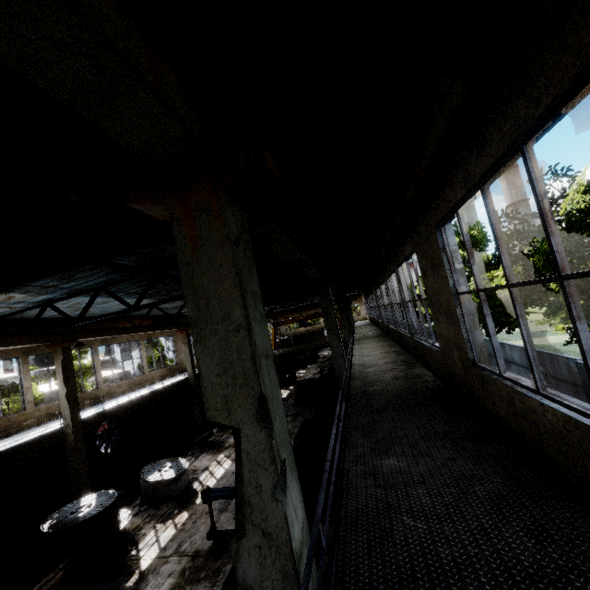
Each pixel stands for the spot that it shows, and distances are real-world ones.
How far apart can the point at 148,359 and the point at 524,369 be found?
1881 inches

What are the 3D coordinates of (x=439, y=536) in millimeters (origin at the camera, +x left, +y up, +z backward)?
(-1421, -2375, -2906)

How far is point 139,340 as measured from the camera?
22.5 meters

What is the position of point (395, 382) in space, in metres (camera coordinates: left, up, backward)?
(-3.00, -2.59, -8.77)

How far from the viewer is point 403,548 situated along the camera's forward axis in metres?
2.85

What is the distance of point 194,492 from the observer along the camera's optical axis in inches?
515

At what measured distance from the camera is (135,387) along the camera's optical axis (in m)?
21.0

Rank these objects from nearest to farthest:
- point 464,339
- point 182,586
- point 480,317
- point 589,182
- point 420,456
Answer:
point 420,456, point 464,339, point 182,586, point 589,182, point 480,317

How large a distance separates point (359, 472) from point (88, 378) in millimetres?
41256

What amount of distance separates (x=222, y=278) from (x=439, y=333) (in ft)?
20.4

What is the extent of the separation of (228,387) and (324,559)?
1665 mm

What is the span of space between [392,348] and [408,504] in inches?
482

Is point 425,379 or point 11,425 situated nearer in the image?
point 425,379

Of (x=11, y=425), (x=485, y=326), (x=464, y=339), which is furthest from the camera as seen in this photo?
(x=485, y=326)

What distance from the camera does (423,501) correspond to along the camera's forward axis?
3.43 m

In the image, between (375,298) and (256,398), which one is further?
(375,298)

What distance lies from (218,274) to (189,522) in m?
12.7

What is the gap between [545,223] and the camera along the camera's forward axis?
268cm

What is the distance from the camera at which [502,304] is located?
1941cm

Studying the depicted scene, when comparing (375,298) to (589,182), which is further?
(375,298)

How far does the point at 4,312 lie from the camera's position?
13133 mm

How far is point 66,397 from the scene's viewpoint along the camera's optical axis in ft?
43.5

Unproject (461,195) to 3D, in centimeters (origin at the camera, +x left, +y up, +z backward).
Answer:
(-231, 137, -409)
